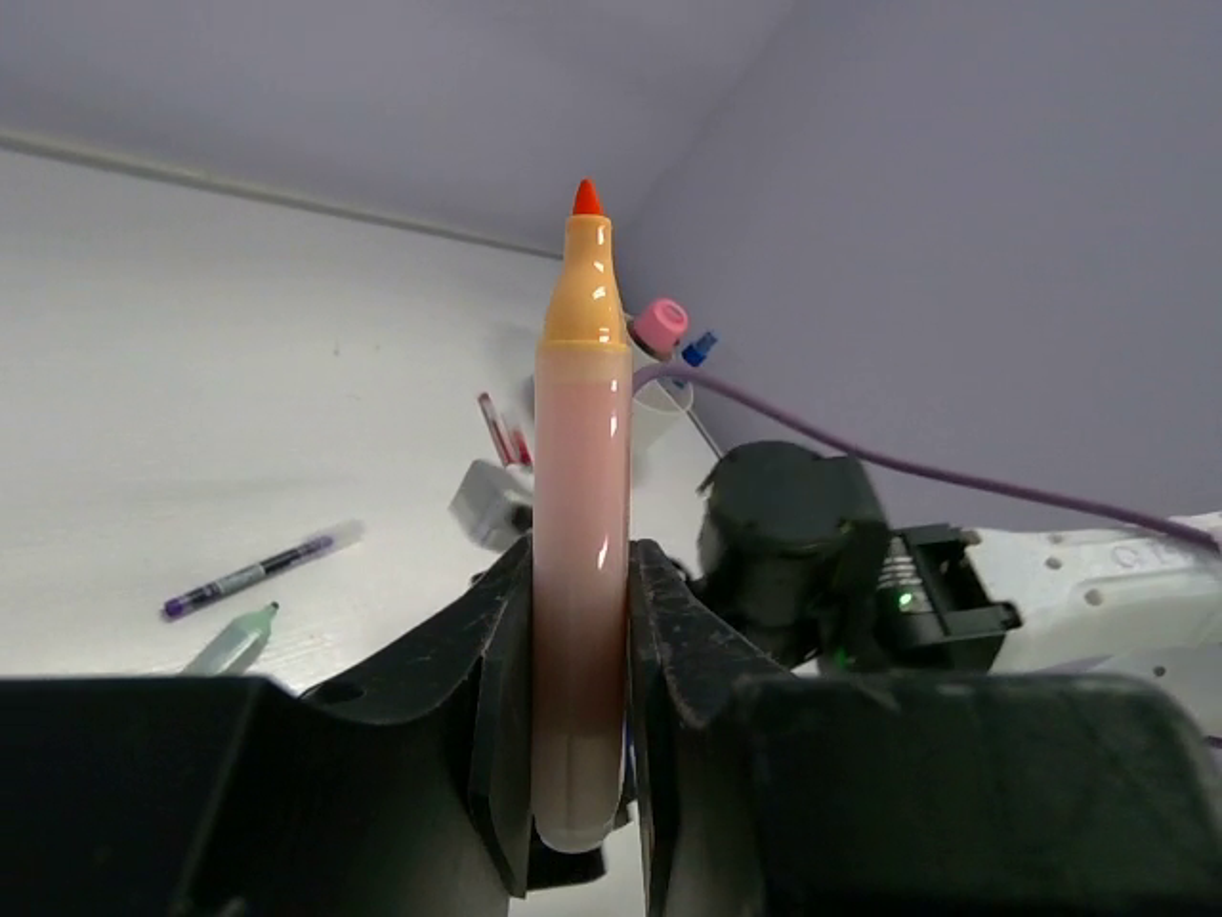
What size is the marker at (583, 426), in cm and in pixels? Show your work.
Actual size ~ 10.6 cm
Edge pixels: (575, 851), (589, 180)
Apparent size = sqrt((589 - 575)**2 + (851 - 180)**2) = 671 px
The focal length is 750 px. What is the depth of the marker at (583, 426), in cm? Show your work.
Depth = focal length * actual size / apparent size = 750 * 10.6 / 671 = 11.8 cm
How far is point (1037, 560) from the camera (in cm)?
35.0
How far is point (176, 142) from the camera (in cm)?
67.2
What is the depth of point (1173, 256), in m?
0.667
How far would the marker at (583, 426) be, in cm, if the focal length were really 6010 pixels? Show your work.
Depth = focal length * actual size / apparent size = 6010 * 10.6 / 671 = 94.9 cm
